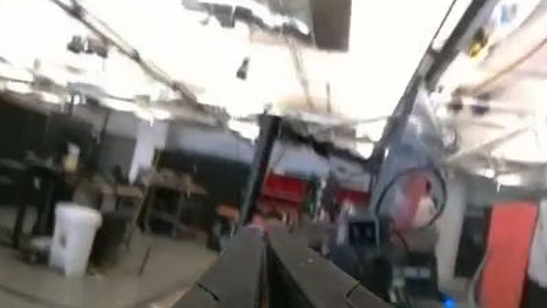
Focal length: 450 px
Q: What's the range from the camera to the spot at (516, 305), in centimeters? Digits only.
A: 484.6
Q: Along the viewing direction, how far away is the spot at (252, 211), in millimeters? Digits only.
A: 1335
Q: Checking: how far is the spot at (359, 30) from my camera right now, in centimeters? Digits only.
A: 401.7
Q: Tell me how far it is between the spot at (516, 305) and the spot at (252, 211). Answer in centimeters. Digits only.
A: 457.5
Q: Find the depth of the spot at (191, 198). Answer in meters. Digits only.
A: 5.760
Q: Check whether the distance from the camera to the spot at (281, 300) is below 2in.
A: No
